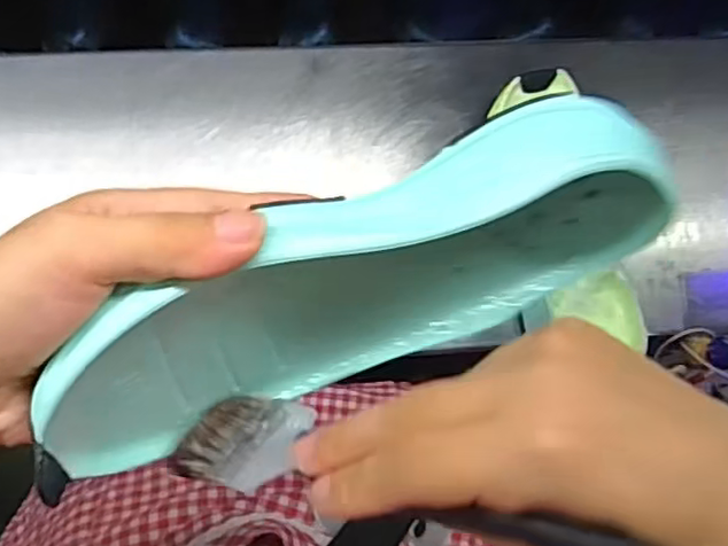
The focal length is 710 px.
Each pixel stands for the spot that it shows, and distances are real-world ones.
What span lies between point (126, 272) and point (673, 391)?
6.16 inches

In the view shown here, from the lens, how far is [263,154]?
1.721 feet

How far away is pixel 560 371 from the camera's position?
0.634ft

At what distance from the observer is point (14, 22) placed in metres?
0.55

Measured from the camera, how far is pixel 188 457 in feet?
0.82

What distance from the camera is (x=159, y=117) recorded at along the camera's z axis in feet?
1.69

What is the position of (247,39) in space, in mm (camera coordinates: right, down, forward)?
(-101, -198, 604)

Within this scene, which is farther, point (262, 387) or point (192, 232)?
point (262, 387)

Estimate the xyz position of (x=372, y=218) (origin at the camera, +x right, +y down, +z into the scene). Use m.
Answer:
(0.002, -0.017, 0.223)

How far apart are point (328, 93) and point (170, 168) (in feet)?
0.43

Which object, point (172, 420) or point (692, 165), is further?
point (692, 165)

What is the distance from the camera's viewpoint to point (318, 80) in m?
0.54

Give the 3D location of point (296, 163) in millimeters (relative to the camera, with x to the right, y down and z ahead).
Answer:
(-52, -80, 526)

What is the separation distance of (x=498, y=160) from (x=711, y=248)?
0.41 meters

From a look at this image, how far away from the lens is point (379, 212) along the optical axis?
22.5 cm

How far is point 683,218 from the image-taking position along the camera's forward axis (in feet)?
1.94

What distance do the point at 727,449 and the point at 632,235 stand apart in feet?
0.31

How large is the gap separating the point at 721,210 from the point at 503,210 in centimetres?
44.8

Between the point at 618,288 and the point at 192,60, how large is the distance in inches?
13.90

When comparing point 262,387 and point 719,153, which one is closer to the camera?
point 262,387

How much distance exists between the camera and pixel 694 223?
0.59m

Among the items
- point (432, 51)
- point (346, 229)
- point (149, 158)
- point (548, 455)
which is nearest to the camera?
point (548, 455)

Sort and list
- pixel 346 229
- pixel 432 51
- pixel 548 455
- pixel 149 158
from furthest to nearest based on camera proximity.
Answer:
pixel 432 51, pixel 149 158, pixel 346 229, pixel 548 455
